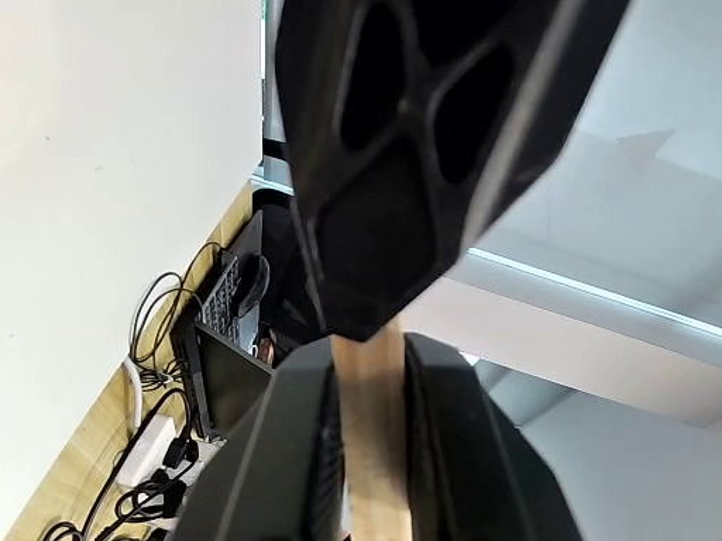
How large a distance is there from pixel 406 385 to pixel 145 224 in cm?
38.1

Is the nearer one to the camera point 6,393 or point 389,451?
point 389,451

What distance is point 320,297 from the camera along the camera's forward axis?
7.0 cm

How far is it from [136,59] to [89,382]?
261 mm

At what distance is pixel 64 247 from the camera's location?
30.6cm

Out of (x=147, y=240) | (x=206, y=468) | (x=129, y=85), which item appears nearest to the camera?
(x=206, y=468)

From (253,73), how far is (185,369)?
37.9cm

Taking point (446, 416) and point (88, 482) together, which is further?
point (88, 482)

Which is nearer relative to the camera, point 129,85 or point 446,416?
point 446,416

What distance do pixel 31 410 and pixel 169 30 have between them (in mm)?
307

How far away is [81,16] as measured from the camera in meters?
0.27

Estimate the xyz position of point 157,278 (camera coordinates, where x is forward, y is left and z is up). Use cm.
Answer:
(44.2, 20.5, -0.9)

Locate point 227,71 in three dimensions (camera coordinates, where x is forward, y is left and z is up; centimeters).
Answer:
(47.5, 13.7, 20.4)

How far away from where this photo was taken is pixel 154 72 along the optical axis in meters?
0.36

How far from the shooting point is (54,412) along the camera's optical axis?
33.7 cm

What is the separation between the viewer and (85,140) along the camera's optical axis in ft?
0.99

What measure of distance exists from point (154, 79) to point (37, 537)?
1.343 ft

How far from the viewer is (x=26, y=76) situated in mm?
246

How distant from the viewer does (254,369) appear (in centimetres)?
52.8

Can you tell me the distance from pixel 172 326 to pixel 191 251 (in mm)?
97

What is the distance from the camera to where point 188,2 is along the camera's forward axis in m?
0.38

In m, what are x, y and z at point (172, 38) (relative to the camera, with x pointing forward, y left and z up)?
(0.370, 0.149, 0.183)

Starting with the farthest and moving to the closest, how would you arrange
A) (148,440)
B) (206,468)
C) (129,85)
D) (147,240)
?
(148,440), (147,240), (129,85), (206,468)
